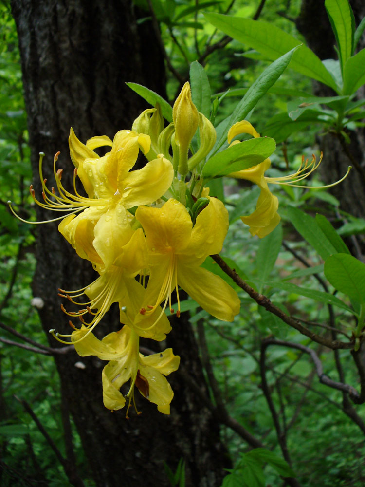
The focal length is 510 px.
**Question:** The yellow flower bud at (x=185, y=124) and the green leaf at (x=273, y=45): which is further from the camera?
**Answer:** The green leaf.

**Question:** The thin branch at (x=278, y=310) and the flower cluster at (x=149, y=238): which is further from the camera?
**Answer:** The thin branch.

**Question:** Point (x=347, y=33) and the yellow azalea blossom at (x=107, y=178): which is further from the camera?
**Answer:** Point (x=347, y=33).

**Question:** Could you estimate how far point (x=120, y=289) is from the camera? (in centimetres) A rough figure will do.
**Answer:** About 19 centimetres.

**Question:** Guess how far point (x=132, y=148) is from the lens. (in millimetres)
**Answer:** About 179 millimetres.

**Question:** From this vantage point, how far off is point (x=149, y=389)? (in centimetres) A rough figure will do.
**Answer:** About 21 centimetres.

